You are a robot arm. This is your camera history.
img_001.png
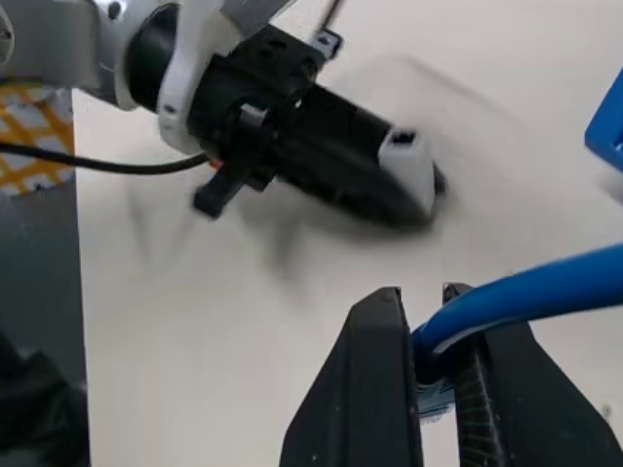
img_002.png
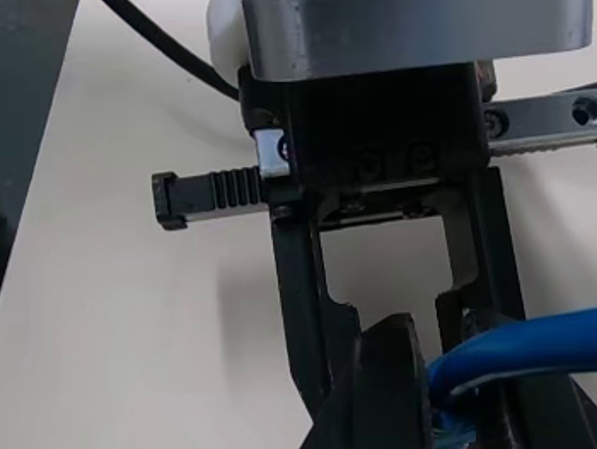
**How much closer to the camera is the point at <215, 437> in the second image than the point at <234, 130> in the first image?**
67 mm

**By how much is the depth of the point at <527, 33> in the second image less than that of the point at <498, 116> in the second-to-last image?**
205 mm

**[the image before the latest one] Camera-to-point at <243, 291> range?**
263 mm

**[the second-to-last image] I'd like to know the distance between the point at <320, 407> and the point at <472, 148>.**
231 mm

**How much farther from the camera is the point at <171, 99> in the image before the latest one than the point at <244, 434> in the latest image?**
65 mm

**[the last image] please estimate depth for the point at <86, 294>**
200 mm

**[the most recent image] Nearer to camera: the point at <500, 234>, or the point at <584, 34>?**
the point at <584, 34>

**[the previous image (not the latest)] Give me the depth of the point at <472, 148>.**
277 mm

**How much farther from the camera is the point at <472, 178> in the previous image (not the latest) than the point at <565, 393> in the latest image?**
193 mm

